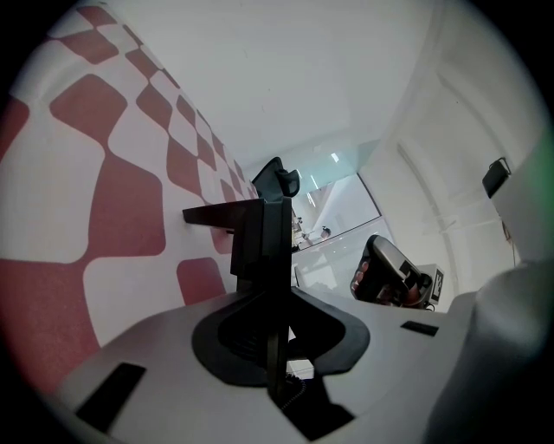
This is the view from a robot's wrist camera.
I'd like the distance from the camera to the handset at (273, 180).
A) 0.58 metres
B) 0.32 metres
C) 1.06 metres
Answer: C)
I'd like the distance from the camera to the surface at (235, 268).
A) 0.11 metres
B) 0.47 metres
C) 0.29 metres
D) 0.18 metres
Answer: A)
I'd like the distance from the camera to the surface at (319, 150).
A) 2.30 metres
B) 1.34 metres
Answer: B)
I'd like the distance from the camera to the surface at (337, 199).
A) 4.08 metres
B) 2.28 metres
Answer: B)
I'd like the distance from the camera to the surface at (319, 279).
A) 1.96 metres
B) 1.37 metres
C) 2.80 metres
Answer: A)
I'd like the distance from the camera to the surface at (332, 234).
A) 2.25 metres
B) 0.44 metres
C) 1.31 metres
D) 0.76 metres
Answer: A)
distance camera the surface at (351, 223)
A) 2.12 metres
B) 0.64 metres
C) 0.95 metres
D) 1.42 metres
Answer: A)
